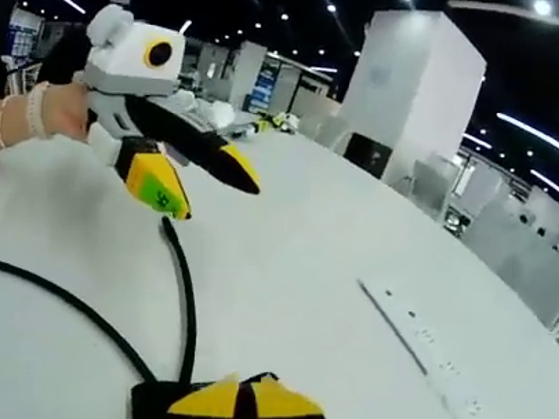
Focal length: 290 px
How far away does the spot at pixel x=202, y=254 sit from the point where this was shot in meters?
Approximately 0.234m
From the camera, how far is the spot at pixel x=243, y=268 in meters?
Approximately 0.239m
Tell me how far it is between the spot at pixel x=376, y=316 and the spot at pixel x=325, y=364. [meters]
Approximately 0.094m
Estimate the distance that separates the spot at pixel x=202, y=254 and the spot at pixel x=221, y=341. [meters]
Approximately 0.091m
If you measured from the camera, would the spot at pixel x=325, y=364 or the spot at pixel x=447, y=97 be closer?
The spot at pixel x=325, y=364
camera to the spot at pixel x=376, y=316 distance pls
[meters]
Approximately 0.244m
